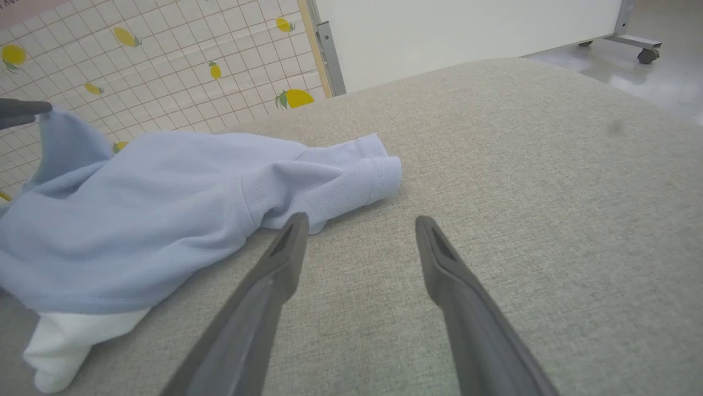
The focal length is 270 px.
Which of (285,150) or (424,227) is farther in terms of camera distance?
(285,150)

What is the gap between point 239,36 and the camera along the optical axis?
2.398ft

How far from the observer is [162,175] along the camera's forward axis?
0.209m

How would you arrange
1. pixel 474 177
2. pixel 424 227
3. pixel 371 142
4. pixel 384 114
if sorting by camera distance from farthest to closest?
1. pixel 384 114
2. pixel 371 142
3. pixel 474 177
4. pixel 424 227

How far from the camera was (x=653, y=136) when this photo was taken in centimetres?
19.4

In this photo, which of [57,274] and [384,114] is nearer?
[57,274]

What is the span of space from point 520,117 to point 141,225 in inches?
11.95

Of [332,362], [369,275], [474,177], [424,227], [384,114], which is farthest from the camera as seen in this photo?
[384,114]

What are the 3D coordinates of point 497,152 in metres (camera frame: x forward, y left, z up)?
(0.208, -0.111, 0.033)

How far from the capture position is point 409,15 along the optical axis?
91.7 cm

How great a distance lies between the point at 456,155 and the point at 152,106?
37.16 inches

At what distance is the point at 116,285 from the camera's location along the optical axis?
0.143 m

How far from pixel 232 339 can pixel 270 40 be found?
33.63 inches

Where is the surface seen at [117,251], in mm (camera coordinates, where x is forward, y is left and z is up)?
(161, 144, -34)

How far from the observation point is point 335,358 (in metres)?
0.123

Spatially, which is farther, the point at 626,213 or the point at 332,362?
the point at 626,213

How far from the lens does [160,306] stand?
6.45 inches

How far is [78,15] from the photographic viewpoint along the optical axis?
2.106 ft

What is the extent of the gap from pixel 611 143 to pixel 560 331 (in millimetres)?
163

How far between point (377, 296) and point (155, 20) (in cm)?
90.9

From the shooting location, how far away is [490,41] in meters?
1.009

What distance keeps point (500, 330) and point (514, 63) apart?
0.383 metres

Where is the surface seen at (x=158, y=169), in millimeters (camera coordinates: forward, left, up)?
(213, 155, 21)
